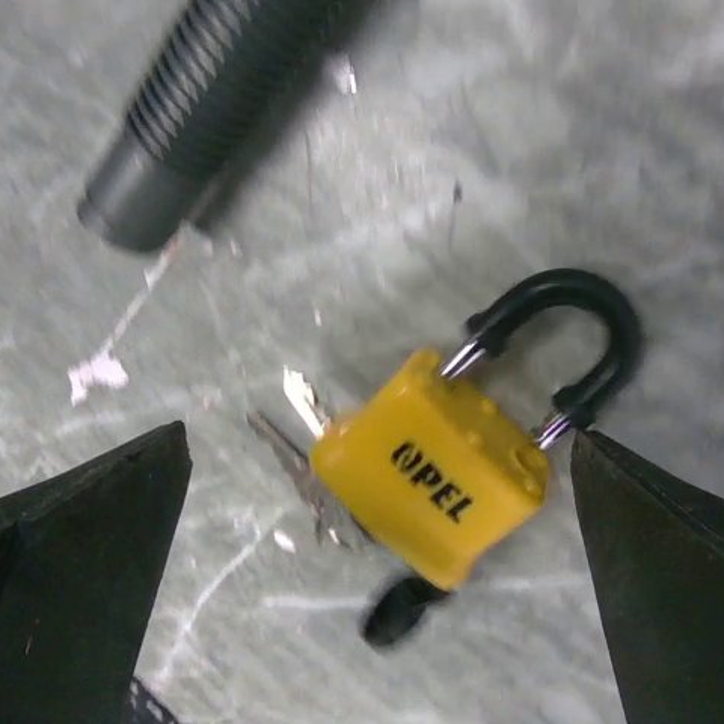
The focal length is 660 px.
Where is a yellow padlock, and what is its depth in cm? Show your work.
Position in the image: (432, 466)
Endpoints: (366, 530), (625, 298)
Size in pixels = √((625 − 366)² + (530 − 298)²) = 348 px
Actual size ≈ 7.8 cm
Depth = focal length × actual size ÷ size in pixels = 660 × 7.8 ÷ 348 = 14.8 cm
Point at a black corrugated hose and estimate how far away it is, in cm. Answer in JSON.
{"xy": [242, 44], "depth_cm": 12.9}
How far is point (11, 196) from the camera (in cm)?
20.0
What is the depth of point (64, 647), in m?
0.10
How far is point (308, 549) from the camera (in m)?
0.21
